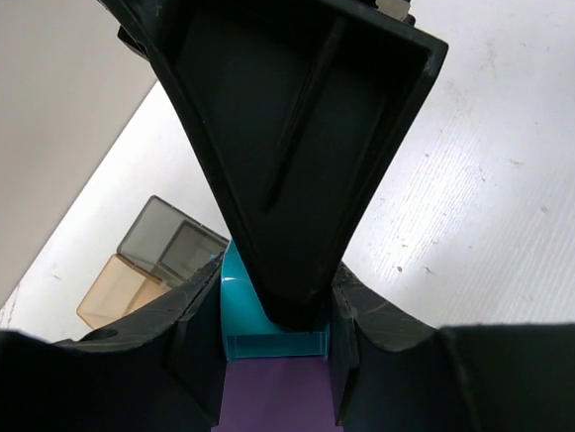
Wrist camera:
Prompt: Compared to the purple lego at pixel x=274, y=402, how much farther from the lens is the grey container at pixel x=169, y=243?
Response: The depth gap between the purple lego at pixel x=274, y=402 and the farther grey container at pixel x=169, y=243 is 14.6 in.

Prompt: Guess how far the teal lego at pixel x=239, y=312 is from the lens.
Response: In this image, the depth of the teal lego at pixel x=239, y=312 is roughly 4.6 in.

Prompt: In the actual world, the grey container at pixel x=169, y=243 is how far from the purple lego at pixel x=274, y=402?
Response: Taking depth into account, the grey container at pixel x=169, y=243 and the purple lego at pixel x=274, y=402 are 15.7 in apart.

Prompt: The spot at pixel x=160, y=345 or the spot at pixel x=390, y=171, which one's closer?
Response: Between the spot at pixel x=390, y=171 and the spot at pixel x=160, y=345, the one closer to the camera is the spot at pixel x=160, y=345.

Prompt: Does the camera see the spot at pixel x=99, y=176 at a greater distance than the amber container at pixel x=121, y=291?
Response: Yep.

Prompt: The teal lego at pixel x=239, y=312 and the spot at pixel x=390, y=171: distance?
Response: Straight-line distance, the teal lego at pixel x=239, y=312 to the spot at pixel x=390, y=171: 13.6 in.

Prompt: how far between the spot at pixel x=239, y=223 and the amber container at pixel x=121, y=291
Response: The distance separating the spot at pixel x=239, y=223 and the amber container at pixel x=121, y=291 is roughly 16.8 in.

